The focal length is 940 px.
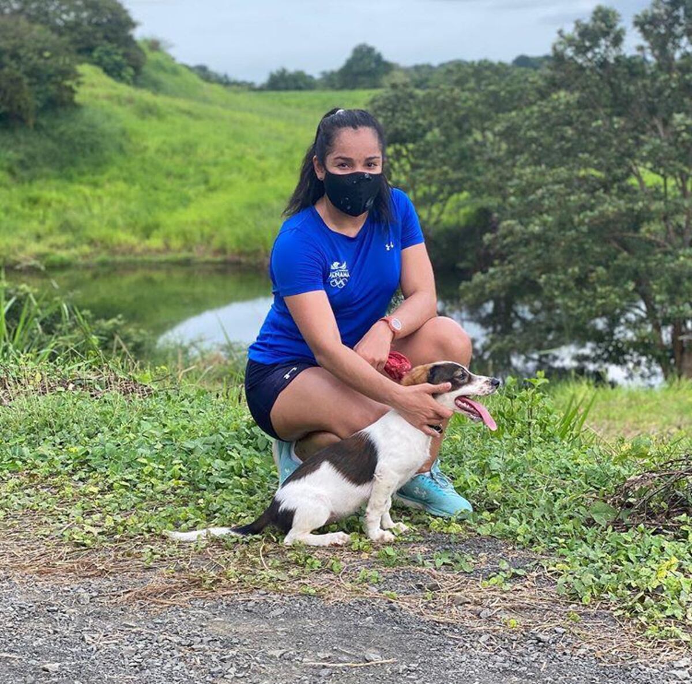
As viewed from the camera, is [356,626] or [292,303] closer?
[356,626]

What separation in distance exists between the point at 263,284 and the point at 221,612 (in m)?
20.3

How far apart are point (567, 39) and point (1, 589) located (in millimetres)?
14058

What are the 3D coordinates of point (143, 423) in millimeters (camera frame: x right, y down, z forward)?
(-1021, 414, 4766)

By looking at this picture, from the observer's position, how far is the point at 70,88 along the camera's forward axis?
102 ft

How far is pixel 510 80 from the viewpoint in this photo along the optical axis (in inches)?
903

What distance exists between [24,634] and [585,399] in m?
7.62

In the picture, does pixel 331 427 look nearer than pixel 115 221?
Yes

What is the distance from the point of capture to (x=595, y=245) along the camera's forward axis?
1492cm

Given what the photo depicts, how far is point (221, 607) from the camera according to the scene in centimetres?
291

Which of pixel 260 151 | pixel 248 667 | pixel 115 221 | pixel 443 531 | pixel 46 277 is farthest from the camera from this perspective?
pixel 260 151

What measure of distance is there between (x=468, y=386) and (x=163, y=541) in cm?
126

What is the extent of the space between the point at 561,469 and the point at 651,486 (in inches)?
22.9

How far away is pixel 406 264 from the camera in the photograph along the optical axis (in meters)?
3.99

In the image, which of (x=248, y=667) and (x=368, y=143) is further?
(x=368, y=143)

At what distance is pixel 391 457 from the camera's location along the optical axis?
3418 mm

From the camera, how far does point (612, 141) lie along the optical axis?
15352mm

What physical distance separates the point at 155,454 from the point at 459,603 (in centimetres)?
194

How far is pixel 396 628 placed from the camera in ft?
9.13

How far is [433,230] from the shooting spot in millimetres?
23641

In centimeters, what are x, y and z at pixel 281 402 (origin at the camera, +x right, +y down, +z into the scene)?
(-26, 24, 377)

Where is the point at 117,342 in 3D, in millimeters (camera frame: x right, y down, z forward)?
(-2320, 6, 9570)

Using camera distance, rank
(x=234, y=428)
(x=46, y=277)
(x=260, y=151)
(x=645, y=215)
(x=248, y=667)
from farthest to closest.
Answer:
(x=260, y=151)
(x=46, y=277)
(x=645, y=215)
(x=234, y=428)
(x=248, y=667)
